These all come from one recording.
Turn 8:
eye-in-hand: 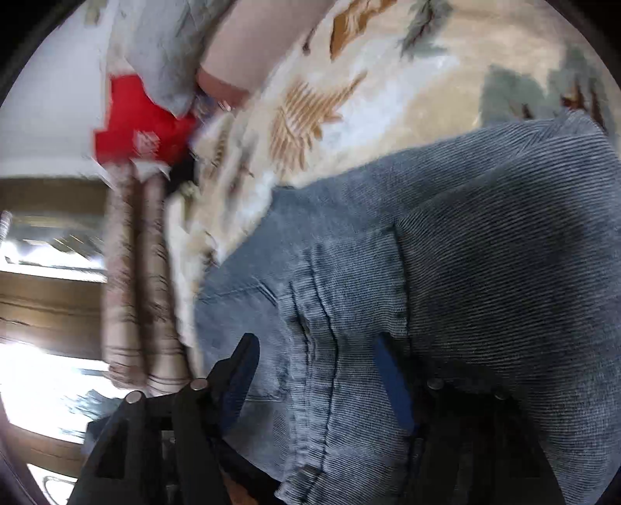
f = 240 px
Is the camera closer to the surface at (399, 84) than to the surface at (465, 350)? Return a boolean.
False

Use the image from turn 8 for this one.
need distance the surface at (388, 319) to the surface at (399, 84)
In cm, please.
12.7 centimeters

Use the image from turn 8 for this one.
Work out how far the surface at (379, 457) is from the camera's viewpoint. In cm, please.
8.2 centimeters

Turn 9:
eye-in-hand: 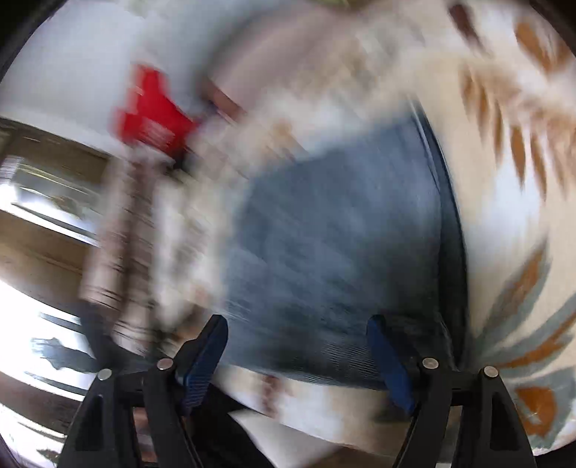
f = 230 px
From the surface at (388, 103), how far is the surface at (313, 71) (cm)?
28.1 centimeters

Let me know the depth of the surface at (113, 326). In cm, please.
48.5 centimeters

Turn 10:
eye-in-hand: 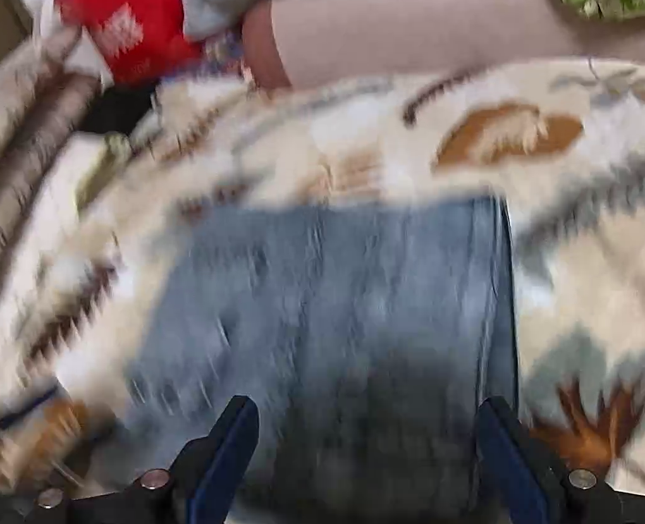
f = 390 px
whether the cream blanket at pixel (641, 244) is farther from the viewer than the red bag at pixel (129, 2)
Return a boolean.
False

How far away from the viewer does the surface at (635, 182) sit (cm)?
21.3 centimeters

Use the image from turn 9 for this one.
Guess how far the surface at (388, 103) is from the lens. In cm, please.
19.1 centimeters

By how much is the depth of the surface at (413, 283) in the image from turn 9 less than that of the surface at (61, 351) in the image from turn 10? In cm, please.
21.7 centimeters

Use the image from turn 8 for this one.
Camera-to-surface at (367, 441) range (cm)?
9.0 centimeters

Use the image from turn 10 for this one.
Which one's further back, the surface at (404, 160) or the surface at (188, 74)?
The surface at (188, 74)

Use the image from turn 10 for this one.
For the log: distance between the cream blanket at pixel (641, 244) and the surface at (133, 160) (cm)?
70.3 centimeters

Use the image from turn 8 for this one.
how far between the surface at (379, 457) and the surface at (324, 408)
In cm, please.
4.1 centimeters

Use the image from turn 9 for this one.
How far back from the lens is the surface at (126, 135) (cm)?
61.5 centimeters

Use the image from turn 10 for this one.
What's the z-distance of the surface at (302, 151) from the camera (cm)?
41.1 centimeters

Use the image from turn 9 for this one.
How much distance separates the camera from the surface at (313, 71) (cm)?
38.2 centimeters

